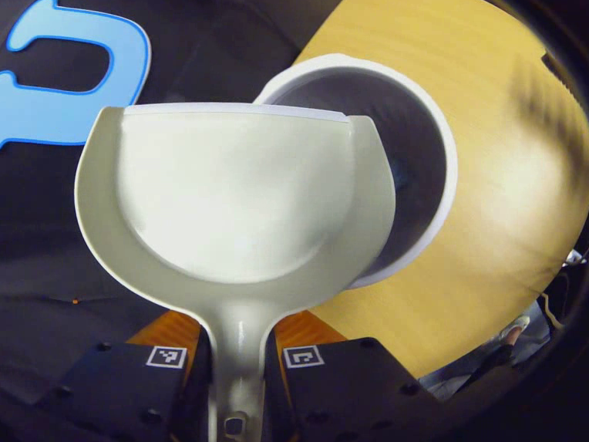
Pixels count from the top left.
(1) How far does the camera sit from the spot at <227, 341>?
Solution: 10.0 centimeters from the camera.
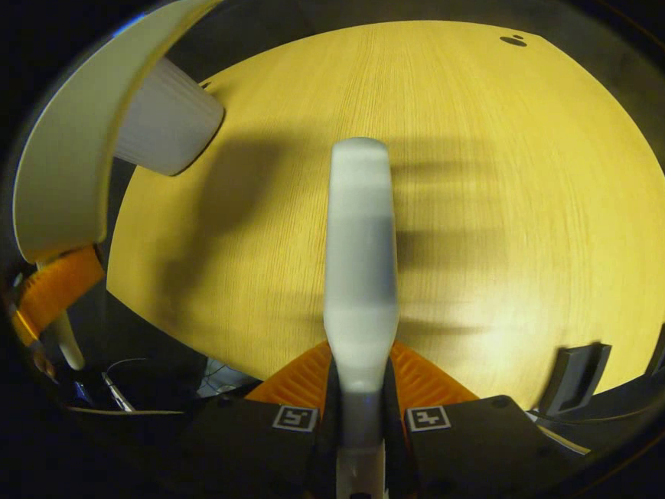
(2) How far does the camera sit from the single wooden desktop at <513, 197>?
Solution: 15.3 centimeters from the camera.
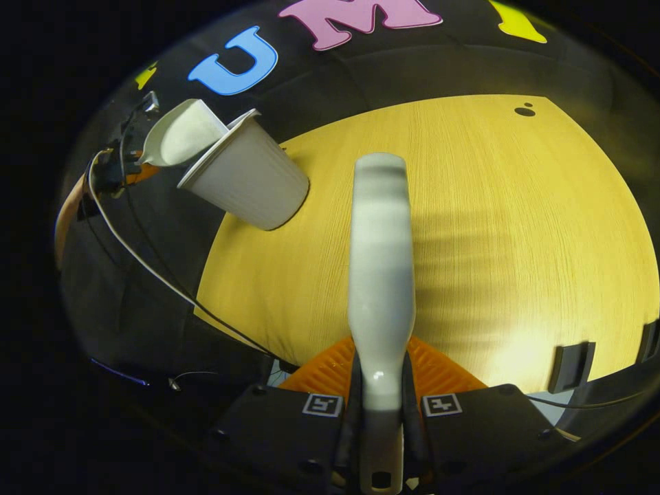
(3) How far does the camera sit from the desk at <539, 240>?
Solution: 18.3 centimeters from the camera.
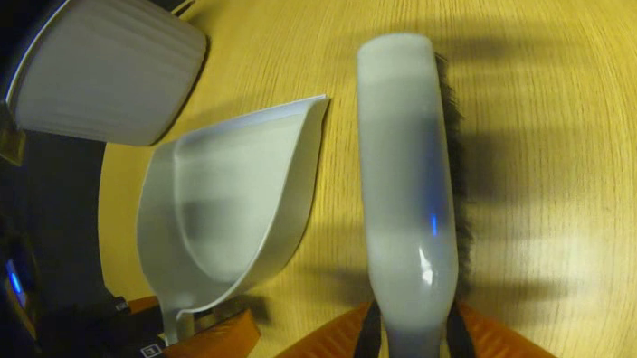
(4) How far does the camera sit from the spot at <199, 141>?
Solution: 25.0 centimeters from the camera.
